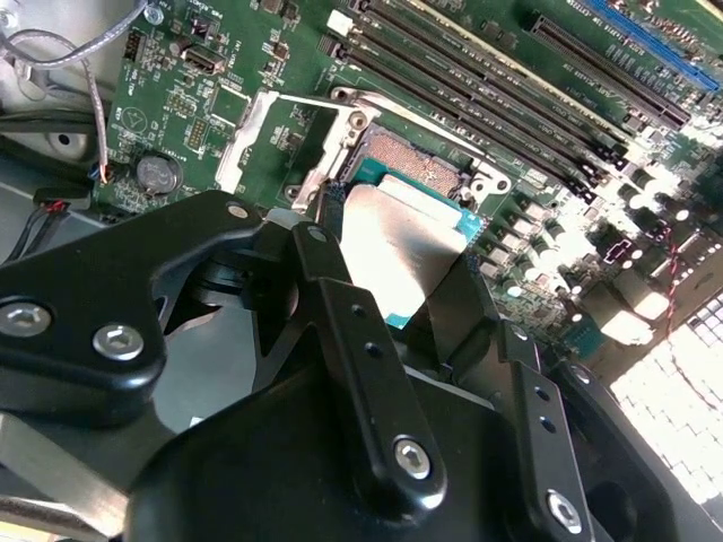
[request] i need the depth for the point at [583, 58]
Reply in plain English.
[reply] That's 19.2 centimeters.
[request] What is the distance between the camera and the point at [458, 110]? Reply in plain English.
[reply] The depth is 21.1 centimeters.
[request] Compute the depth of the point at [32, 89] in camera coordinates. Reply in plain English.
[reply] Its depth is about 22.8 centimeters.
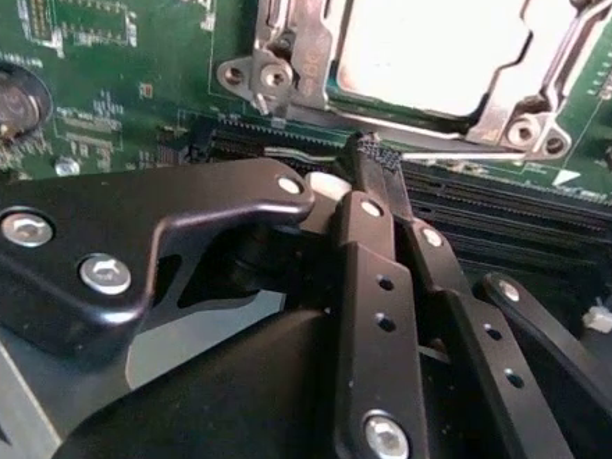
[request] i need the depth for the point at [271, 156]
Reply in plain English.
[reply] That's 16.6 centimeters.
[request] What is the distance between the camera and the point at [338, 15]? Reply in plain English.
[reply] The depth is 13.2 centimeters.
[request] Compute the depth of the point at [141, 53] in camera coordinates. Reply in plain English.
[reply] Its depth is about 15.3 centimeters.
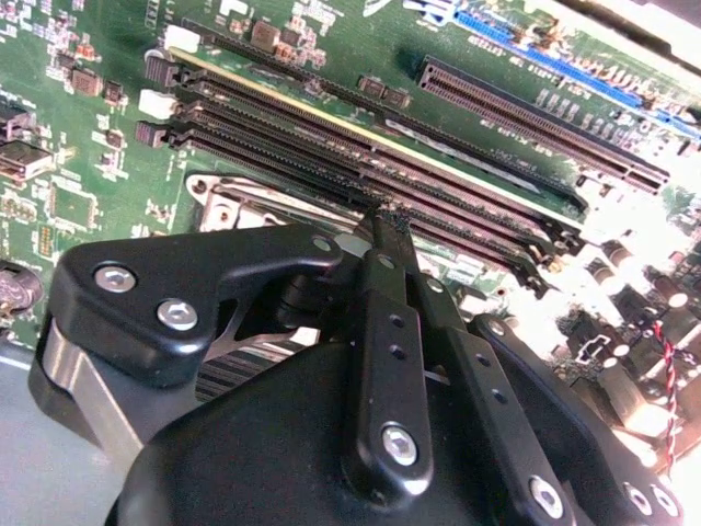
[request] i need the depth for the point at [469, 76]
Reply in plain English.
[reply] That's 13.4 centimeters.
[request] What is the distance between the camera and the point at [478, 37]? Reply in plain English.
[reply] The depth is 13.2 centimeters.
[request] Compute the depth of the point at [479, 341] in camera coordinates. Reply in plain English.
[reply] Its depth is about 10.0 centimeters.
